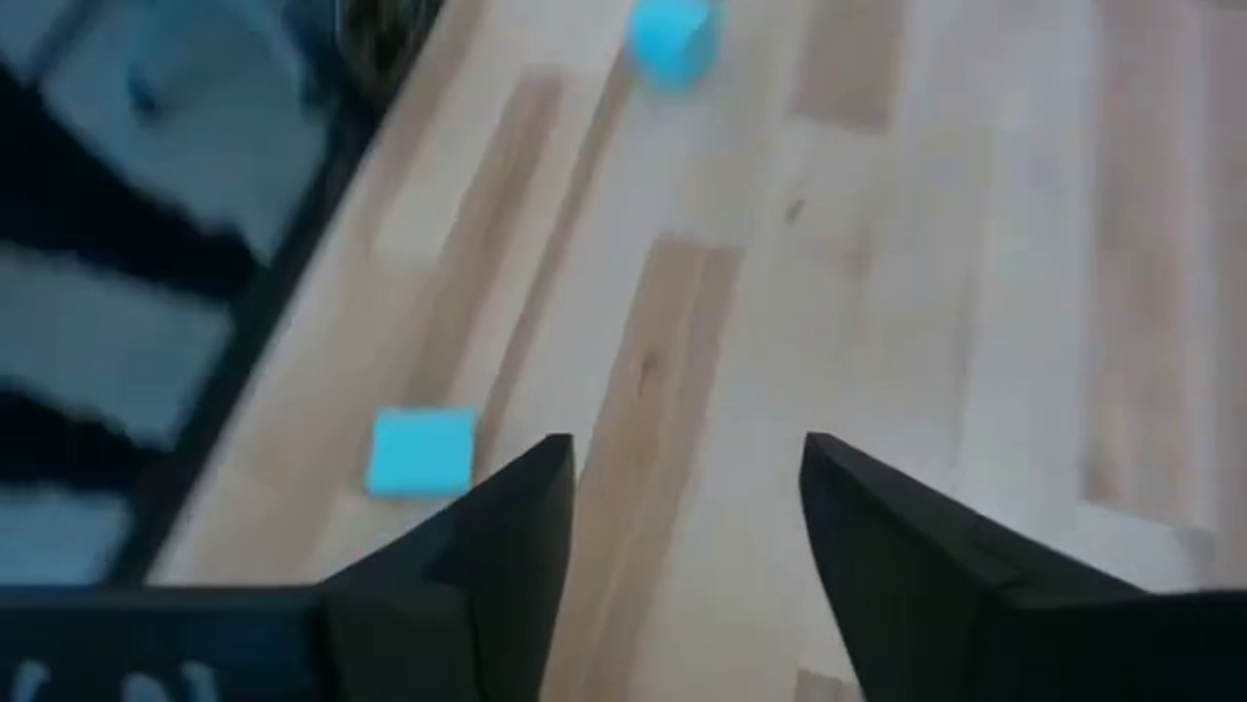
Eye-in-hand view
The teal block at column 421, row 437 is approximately four centimetres in width.
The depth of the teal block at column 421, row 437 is twenty-five centimetres.
